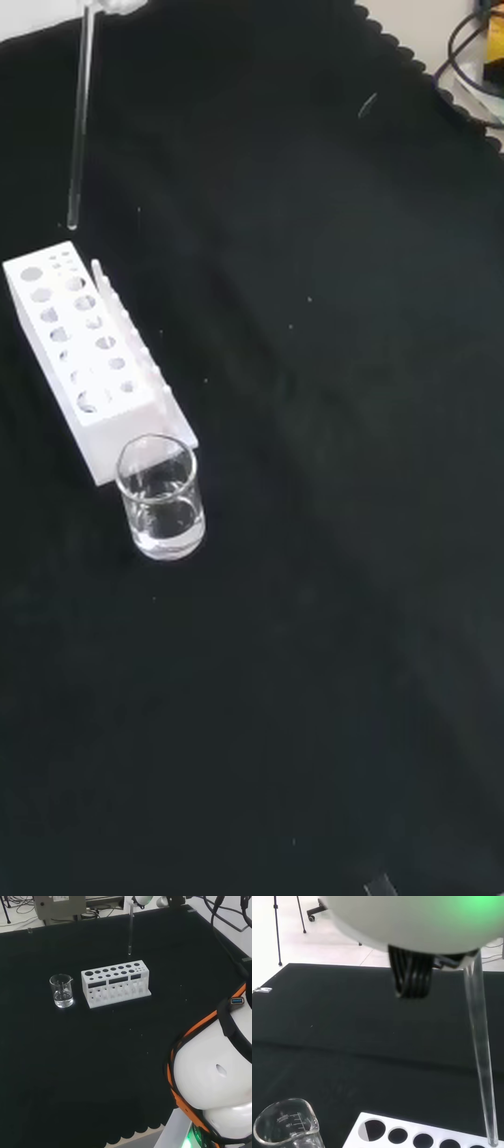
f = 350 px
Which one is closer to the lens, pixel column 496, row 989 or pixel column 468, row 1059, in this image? pixel column 468, row 1059
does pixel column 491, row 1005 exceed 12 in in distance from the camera yes
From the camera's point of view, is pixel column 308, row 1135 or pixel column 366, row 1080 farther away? pixel column 366, row 1080
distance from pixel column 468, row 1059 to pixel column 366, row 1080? 6.9 in
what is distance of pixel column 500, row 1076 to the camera 21.9 in
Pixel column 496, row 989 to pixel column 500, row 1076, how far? 10.6 in
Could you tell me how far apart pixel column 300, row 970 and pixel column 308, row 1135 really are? 25.5 in
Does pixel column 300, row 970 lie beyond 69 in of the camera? no
